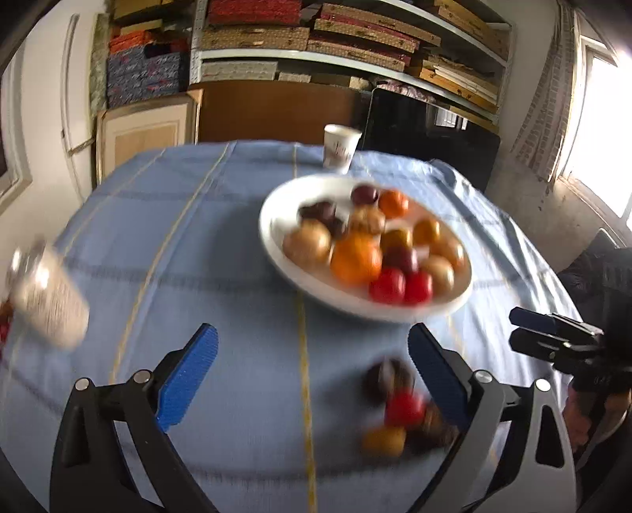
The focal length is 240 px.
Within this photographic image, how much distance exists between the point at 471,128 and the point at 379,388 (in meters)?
1.58

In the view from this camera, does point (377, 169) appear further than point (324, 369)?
Yes

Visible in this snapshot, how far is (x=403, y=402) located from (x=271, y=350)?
10.7cm

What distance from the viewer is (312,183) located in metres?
0.33

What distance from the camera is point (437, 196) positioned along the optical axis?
471 mm

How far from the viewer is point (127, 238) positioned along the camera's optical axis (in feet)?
0.79

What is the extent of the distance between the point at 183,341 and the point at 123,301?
0.08 metres

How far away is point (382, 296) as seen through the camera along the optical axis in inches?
7.91

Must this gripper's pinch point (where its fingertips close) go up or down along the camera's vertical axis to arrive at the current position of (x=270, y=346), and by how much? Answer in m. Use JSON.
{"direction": "down", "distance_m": 0.034}

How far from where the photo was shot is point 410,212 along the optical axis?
13.47 inches

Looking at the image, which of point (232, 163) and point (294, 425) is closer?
point (294, 425)

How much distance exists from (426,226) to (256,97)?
3.717ft

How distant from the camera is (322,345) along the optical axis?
0.19m

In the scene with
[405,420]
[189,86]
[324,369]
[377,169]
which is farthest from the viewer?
[189,86]

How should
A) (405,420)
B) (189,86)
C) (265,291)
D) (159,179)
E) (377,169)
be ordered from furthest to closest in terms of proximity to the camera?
1. (189,86)
2. (377,169)
3. (159,179)
4. (265,291)
5. (405,420)

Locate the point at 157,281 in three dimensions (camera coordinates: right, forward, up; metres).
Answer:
(-0.156, 0.208, -0.022)

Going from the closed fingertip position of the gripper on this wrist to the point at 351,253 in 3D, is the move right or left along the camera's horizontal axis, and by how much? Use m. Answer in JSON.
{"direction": "right", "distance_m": 0.034}

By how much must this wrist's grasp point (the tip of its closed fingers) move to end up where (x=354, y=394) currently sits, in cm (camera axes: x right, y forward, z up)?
(3.2, 3.2, -6.7)

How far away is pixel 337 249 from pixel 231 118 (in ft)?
3.82

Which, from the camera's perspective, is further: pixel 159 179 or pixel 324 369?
pixel 159 179

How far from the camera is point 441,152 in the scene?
1185 millimetres

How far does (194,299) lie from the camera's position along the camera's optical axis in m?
0.20

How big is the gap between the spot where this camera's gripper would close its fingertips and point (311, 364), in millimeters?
66

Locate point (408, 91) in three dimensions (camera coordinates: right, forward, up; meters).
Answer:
(0.545, 1.064, 0.962)

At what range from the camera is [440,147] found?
3.819ft

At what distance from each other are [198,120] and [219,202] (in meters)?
0.98

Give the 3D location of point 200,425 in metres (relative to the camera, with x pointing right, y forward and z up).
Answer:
(-0.078, 0.127, -0.114)
